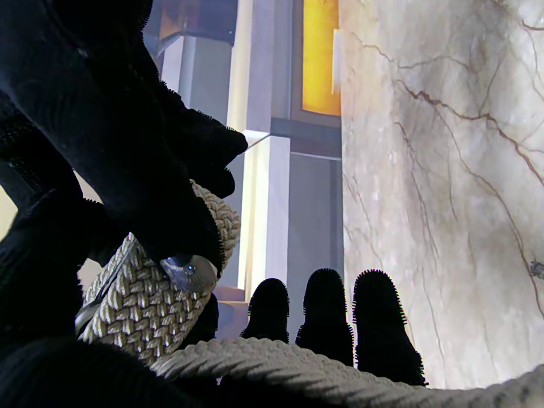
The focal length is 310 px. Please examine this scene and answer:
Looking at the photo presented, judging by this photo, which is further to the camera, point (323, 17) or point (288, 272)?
point (323, 17)

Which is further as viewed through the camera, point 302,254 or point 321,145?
point 321,145

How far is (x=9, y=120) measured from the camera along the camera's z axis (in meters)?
0.09

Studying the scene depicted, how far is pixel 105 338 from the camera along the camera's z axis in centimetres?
8.9

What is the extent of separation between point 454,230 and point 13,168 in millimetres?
254

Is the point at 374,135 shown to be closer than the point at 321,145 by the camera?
Yes

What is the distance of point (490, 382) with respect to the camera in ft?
0.61

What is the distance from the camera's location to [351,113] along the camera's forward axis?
467 millimetres

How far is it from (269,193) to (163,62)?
255mm

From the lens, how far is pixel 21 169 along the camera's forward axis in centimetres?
10.3

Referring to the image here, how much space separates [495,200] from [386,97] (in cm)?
19.5

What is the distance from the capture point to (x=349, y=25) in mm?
492

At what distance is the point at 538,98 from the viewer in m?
0.17

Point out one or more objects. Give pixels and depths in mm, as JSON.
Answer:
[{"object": "coil", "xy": [150, 301], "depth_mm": 91}]

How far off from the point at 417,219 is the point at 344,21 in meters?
0.39

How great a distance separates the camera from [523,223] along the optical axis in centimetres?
17.4

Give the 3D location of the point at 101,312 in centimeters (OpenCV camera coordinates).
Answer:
(-5.2, 3.3, 8.9)

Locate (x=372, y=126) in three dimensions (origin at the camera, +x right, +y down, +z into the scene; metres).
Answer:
(0.120, -0.093, 0.387)
